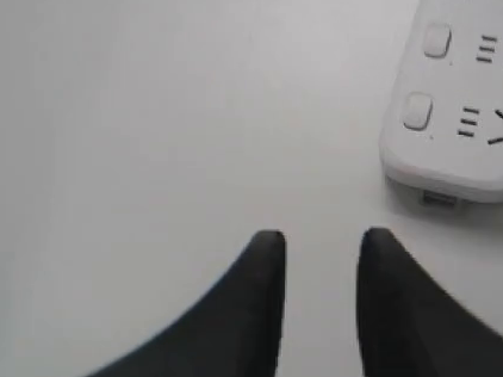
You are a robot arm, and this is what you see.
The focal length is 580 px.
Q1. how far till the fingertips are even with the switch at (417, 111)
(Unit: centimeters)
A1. About 17.8 centimeters.

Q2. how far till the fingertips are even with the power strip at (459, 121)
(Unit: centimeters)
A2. About 17.1 centimeters.

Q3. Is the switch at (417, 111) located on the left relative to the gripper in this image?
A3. no

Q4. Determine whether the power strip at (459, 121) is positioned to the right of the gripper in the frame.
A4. yes

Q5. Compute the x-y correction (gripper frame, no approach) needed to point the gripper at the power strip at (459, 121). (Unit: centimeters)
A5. Right 6.7 centimeters, down 2.0 centimeters.

